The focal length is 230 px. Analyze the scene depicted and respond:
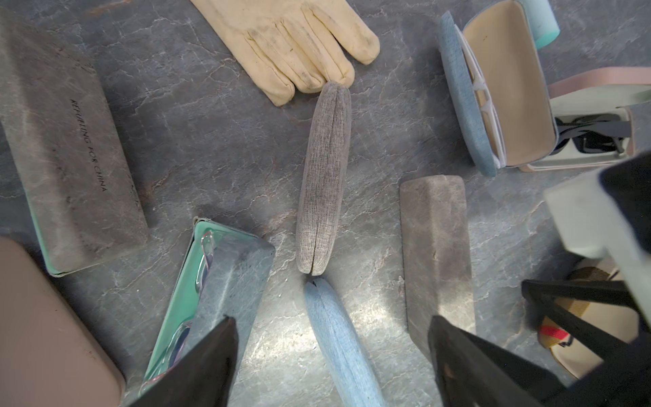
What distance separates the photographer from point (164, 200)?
222mm

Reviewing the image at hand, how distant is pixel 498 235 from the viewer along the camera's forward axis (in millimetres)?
269

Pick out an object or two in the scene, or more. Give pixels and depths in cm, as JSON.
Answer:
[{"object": "cream glove", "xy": [299, 45], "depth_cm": 23.2}, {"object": "grey woven case", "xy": [324, 175], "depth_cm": 18.3}, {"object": "open blue case", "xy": [493, 88], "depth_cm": 24.1}]

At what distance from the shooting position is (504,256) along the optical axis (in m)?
0.270

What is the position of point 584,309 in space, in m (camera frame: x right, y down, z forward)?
(0.256, 0.102, 0.227)

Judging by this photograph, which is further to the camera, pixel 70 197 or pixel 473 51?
pixel 473 51

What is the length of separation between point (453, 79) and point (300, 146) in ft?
0.526

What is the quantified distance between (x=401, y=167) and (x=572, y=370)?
28.9cm

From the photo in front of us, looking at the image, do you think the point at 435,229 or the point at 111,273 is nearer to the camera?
the point at 435,229

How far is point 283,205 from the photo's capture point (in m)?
0.237

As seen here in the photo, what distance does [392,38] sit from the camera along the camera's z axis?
257 mm

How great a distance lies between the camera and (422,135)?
0.259 metres

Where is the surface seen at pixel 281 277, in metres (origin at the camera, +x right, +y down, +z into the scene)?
(-0.047, 0.074, 0.235)

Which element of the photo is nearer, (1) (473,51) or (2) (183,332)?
(2) (183,332)

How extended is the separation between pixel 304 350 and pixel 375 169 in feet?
0.635

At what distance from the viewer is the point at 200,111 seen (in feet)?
0.747

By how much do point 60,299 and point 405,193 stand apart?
31.9cm

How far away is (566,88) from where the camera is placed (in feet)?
0.705
